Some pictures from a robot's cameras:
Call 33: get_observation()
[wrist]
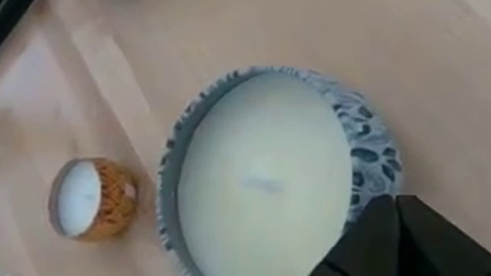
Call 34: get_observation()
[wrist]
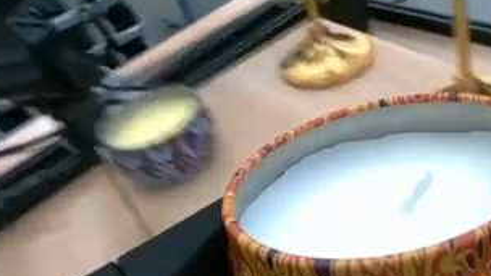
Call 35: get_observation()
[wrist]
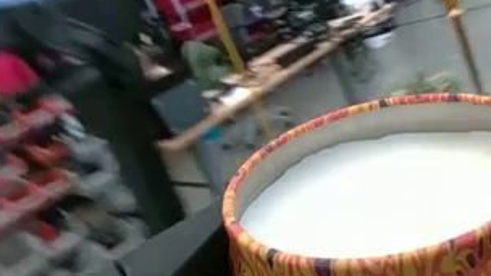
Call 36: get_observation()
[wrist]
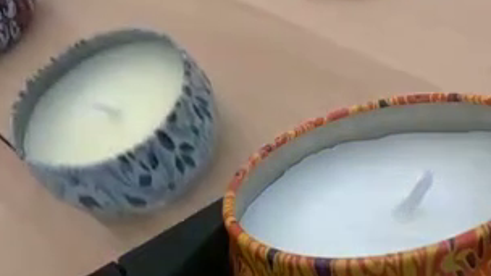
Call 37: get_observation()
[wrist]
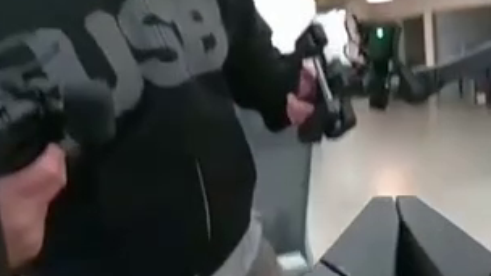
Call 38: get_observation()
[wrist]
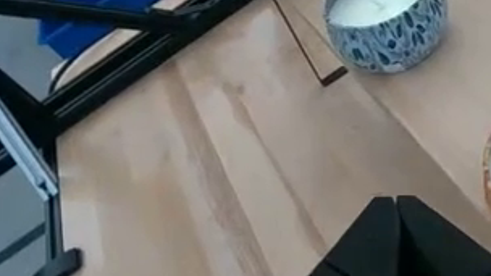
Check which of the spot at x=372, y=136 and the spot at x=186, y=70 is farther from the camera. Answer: My answer is the spot at x=186, y=70.
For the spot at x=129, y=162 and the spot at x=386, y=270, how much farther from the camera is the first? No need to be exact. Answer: It's 54 centimetres deeper.
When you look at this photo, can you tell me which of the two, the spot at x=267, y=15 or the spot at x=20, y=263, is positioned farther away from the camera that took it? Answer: It's the spot at x=20, y=263.
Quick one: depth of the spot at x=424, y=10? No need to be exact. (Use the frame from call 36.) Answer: The depth is 21 centimetres.
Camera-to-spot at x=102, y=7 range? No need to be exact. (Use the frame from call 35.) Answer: About 513 centimetres from the camera.
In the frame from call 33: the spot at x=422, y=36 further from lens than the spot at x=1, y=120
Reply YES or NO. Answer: NO
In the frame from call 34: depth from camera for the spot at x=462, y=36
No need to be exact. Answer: About 24 centimetres.
